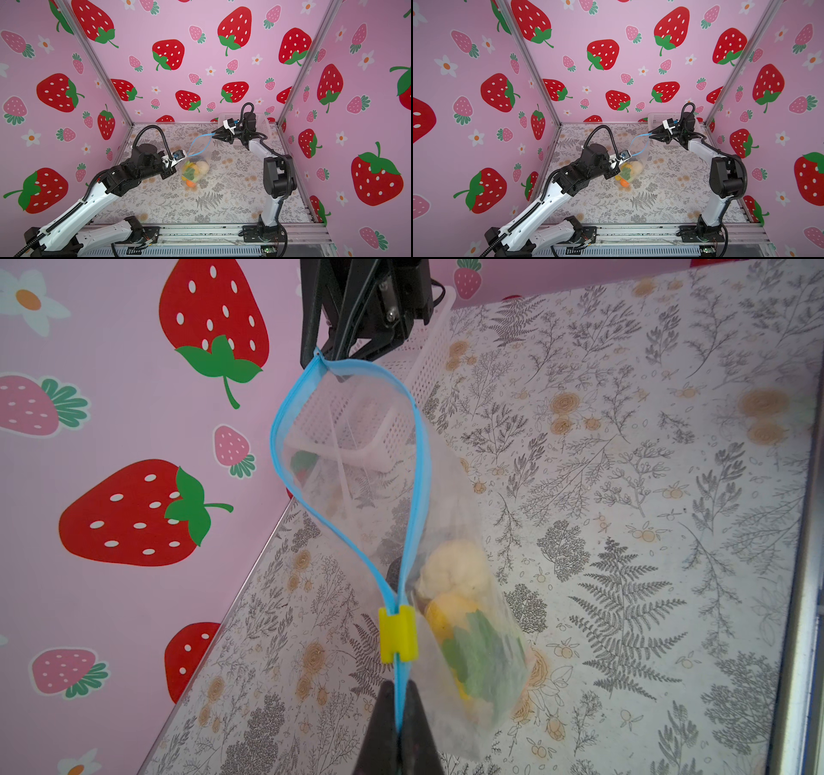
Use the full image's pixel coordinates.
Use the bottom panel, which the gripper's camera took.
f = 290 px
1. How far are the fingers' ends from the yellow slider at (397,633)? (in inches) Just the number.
1.2
